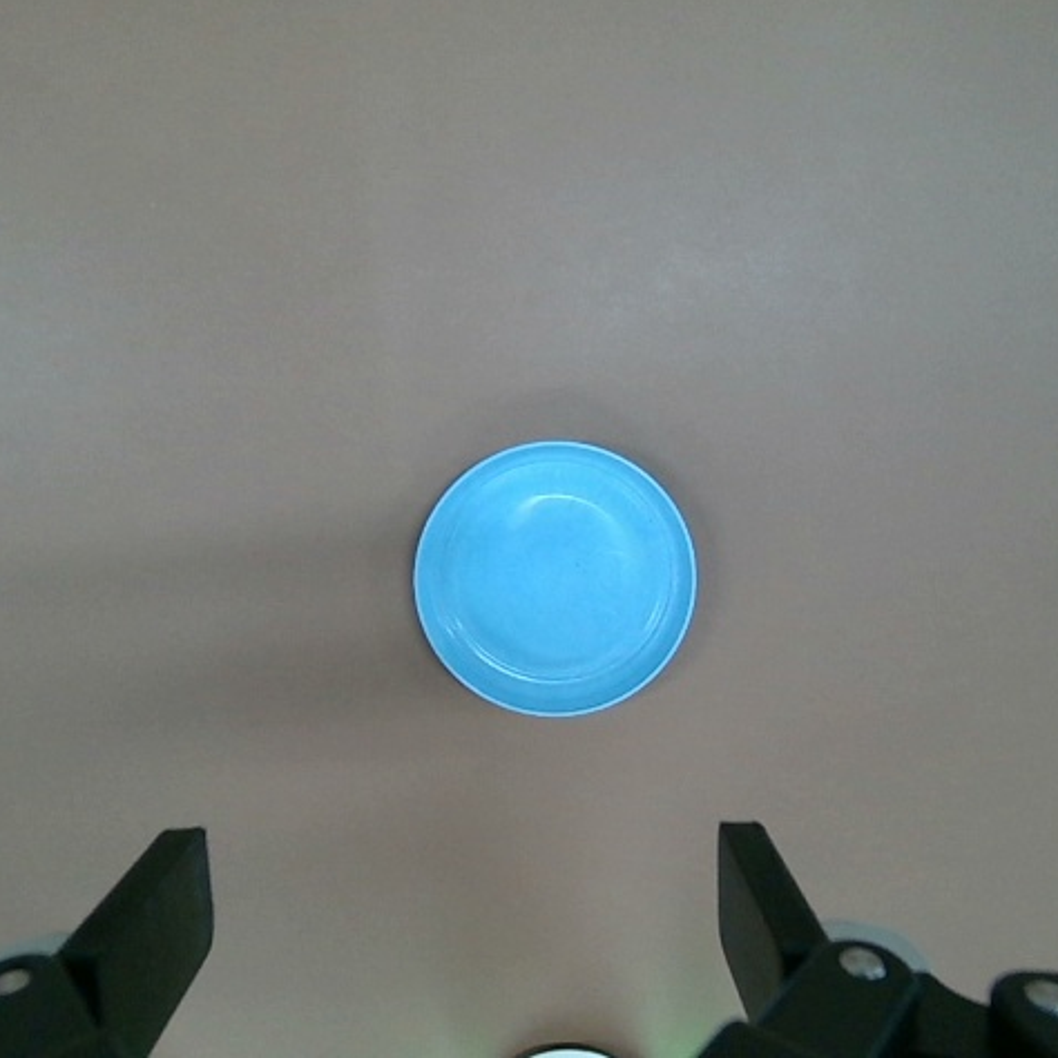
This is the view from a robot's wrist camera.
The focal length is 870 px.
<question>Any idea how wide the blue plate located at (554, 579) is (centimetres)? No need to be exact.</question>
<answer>20</answer>
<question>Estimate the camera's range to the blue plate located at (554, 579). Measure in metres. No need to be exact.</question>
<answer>0.62</answer>
